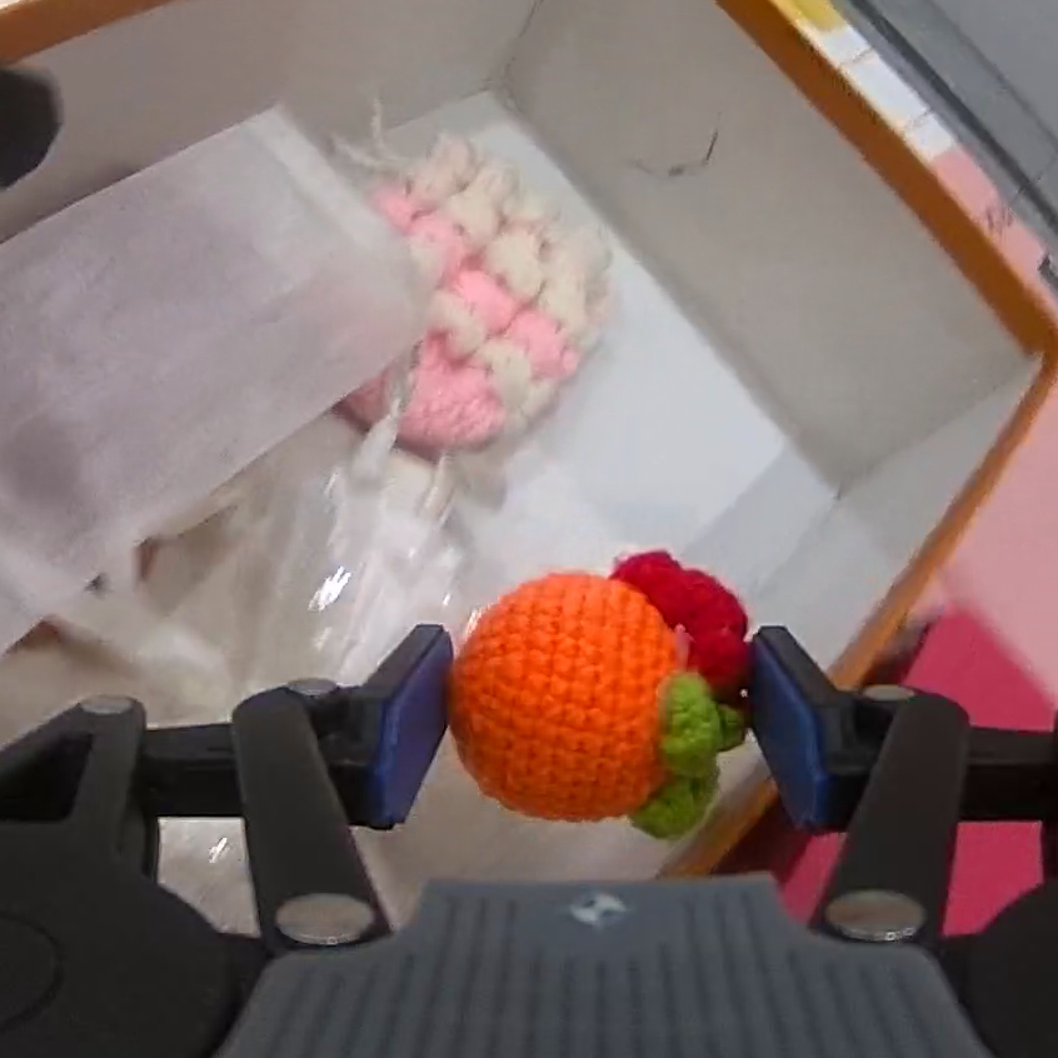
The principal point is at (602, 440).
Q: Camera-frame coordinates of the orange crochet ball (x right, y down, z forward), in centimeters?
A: (-0.5, 3.2, 11.4)
